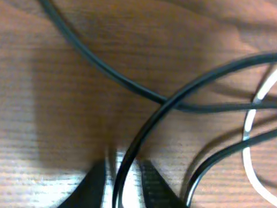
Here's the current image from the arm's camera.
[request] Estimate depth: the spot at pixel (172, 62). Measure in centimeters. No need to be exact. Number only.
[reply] 9
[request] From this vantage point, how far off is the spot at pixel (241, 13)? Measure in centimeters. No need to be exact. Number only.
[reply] 9
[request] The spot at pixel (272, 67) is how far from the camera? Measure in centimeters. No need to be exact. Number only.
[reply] 10
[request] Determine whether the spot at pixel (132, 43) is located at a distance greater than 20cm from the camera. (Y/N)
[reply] N
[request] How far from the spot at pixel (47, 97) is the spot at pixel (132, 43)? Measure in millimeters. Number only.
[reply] 46
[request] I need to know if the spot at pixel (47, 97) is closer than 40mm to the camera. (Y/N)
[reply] N
